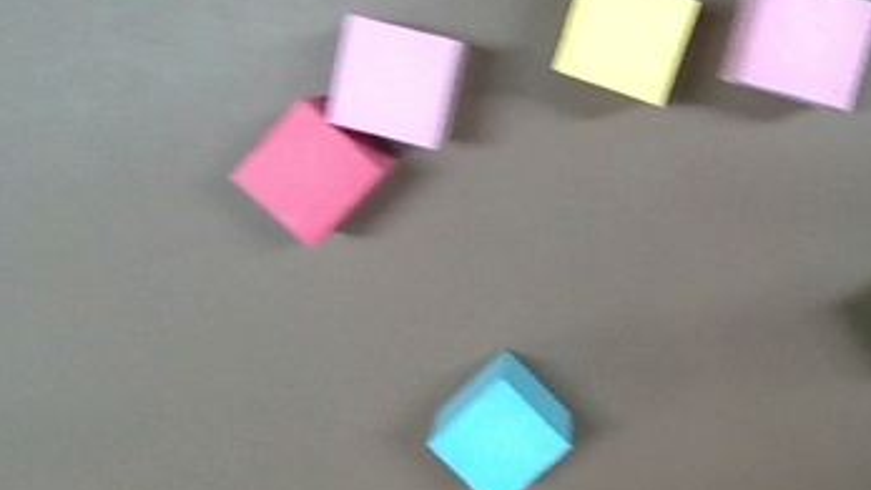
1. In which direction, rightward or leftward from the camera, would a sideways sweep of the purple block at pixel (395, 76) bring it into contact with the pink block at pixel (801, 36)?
rightward
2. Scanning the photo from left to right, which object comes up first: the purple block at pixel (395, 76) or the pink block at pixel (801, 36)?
the purple block
